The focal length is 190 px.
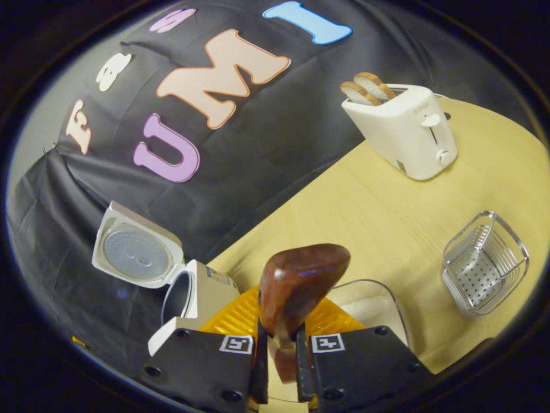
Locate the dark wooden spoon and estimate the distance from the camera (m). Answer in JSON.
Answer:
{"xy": [297, 287], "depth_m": 0.063}

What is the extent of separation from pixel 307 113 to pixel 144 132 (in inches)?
24.32

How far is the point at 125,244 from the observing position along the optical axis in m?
0.339

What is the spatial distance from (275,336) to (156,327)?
3.233ft

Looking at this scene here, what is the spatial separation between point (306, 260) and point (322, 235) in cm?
34.2

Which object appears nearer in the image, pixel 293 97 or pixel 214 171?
pixel 293 97

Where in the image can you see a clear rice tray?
(373, 307)

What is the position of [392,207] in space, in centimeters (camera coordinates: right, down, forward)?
(21.8, 0.2, 29.6)

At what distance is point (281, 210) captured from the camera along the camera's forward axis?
0.591 metres

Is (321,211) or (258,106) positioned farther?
(258,106)

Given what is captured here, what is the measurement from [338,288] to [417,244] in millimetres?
157

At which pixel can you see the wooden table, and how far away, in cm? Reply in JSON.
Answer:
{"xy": [373, 212], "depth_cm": 32.7}

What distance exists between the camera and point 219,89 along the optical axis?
0.469 metres

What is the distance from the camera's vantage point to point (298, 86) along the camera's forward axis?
1.527 ft

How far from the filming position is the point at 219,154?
0.624 meters

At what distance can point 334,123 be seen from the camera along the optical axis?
0.543 metres

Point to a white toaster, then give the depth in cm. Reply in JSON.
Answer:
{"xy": [404, 129], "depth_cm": 20.1}

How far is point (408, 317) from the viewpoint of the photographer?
0.155 m

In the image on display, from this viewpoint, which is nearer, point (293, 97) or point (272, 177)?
point (293, 97)

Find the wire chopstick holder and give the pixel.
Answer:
(482, 263)

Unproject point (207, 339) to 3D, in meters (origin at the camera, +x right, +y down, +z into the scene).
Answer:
(-0.032, 0.069, 0.061)

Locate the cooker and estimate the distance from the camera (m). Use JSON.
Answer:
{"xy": [189, 298], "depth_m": 0.285}

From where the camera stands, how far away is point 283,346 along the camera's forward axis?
0.083m
